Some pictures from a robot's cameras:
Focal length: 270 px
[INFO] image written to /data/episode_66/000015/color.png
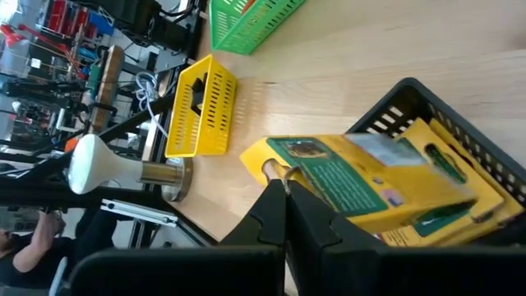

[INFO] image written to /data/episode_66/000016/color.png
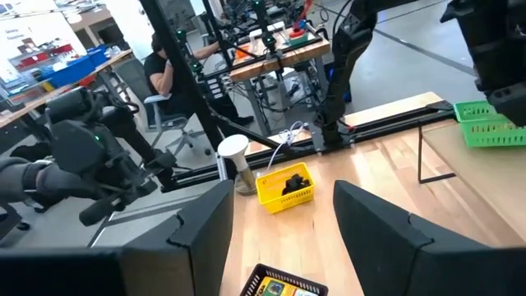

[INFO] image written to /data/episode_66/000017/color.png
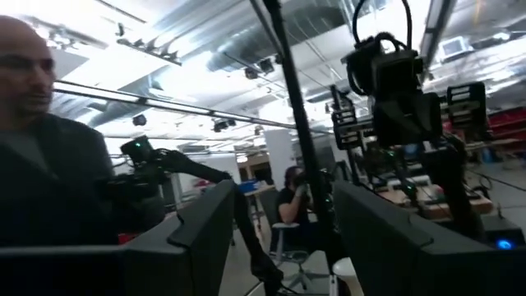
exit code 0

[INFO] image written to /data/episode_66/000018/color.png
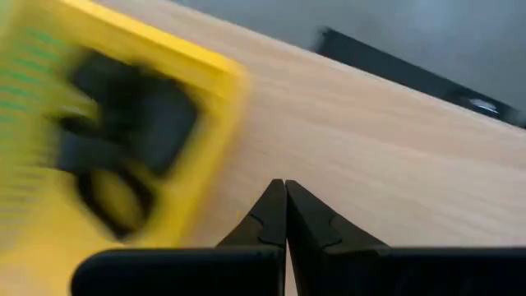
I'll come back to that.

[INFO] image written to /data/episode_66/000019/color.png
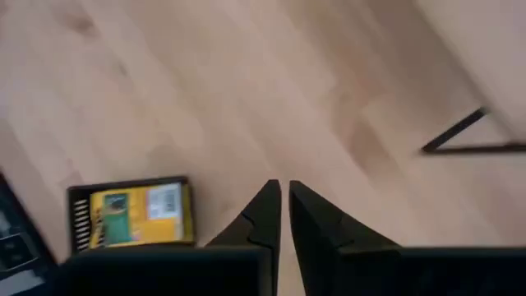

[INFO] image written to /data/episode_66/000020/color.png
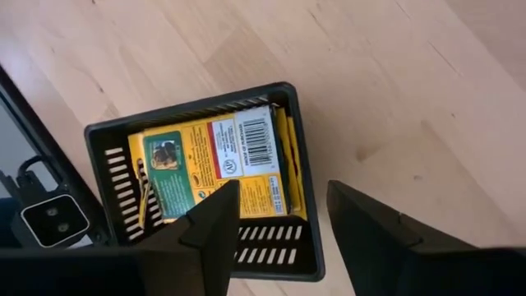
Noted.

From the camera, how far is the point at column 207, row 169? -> 17.3 centimeters or so.
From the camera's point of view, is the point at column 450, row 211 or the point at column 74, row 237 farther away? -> It's the point at column 74, row 237.
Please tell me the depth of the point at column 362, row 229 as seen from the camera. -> That's 7.7 centimeters.
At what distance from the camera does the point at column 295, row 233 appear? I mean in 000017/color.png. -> Somewhere near 249.5 centimeters.
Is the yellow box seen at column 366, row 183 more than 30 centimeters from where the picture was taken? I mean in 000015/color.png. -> No
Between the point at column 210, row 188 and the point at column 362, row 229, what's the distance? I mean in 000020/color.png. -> Straight line: 11.6 centimeters.
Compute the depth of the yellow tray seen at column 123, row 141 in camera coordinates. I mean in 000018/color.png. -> It's roughly 13.8 centimeters from the lens.
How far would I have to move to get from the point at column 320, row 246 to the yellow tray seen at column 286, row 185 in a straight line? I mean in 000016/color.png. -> I get 21.1 centimeters.
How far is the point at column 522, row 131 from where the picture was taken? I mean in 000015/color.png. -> About 16.2 centimeters from the camera.
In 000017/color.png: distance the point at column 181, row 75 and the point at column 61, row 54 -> 129.0 centimeters
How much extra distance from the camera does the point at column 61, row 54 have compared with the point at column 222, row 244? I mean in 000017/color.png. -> 249.6 centimeters, approximately.
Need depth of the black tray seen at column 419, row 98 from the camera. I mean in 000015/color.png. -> That's 16.5 centimeters.
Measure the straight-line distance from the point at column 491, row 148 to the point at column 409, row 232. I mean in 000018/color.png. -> I get 5.4 centimeters.
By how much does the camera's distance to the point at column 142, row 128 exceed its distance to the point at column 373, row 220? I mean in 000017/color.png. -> 501.5 centimeters, approximately.
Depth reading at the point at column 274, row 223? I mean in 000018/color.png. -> Estimated at 6.9 centimeters.
